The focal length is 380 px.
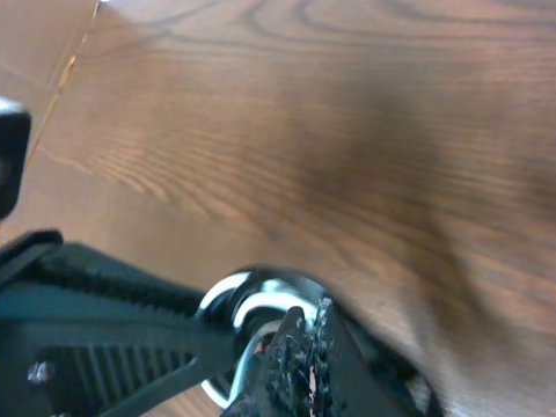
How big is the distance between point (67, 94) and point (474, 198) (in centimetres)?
79.9

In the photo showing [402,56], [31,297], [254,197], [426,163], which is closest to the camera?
[31,297]

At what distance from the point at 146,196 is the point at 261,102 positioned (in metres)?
0.198

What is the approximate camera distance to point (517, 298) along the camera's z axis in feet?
0.711

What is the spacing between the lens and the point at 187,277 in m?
0.401

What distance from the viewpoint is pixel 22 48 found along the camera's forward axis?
2.473ft

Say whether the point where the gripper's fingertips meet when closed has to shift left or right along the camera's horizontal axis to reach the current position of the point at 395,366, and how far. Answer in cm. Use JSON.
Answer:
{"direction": "right", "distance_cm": 7.4}

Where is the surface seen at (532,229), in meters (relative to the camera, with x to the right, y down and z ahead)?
(0.157, 0.013, 0.221)

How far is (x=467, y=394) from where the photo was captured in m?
0.219

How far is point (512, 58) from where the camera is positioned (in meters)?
0.258

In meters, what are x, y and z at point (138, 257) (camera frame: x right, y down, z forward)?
(-0.167, 0.059, 0.464)

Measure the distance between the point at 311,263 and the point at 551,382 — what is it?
17.7 cm

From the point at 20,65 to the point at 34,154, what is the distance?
0.173 metres

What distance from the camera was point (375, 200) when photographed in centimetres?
29.3

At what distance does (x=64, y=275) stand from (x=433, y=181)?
0.770ft

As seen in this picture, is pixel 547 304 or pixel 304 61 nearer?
pixel 547 304

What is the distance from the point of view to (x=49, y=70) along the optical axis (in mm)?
794

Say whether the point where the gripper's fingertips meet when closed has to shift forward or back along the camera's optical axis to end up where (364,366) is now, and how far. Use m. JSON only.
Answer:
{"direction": "back", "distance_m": 0.030}

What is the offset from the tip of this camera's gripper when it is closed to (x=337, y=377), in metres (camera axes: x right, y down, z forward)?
(0.005, -0.004, -0.029)

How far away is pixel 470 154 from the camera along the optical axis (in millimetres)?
258

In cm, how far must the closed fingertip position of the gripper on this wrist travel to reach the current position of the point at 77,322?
7.6

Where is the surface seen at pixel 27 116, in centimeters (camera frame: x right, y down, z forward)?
(-8.7, -3.2, 13.5)

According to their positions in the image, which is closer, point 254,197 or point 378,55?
point 378,55

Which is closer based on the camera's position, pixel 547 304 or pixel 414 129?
pixel 547 304

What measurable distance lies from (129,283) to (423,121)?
0.793ft

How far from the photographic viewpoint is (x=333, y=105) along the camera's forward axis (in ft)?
1.140

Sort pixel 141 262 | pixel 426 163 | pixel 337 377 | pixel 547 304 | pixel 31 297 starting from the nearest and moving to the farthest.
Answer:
pixel 337 377 → pixel 31 297 → pixel 547 304 → pixel 426 163 → pixel 141 262
